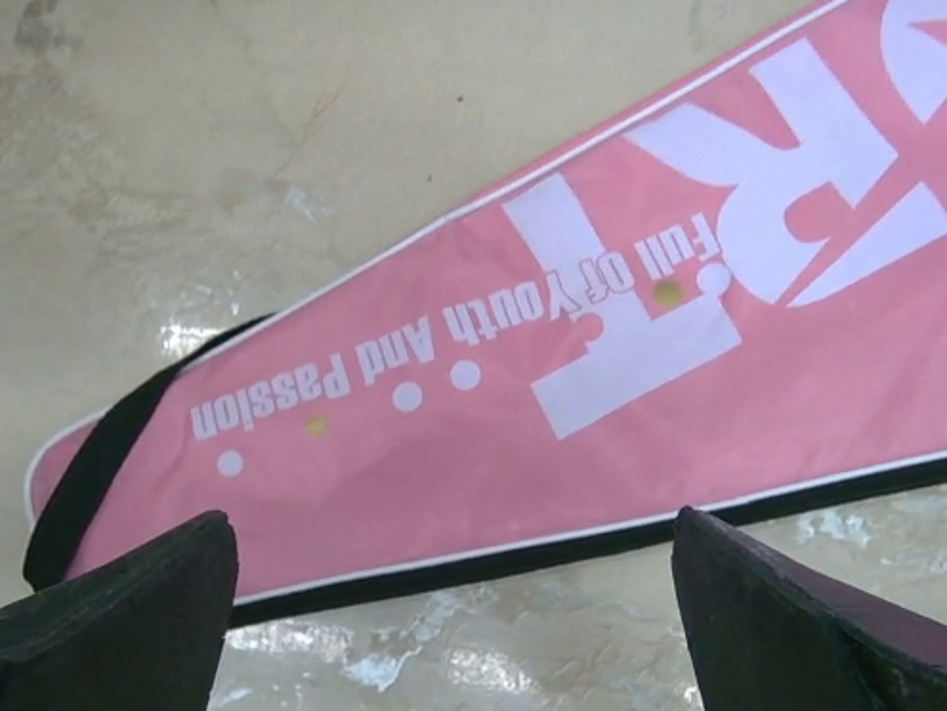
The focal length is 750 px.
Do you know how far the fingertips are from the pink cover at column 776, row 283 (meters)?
0.208 m
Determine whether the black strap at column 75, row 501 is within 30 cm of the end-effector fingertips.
yes
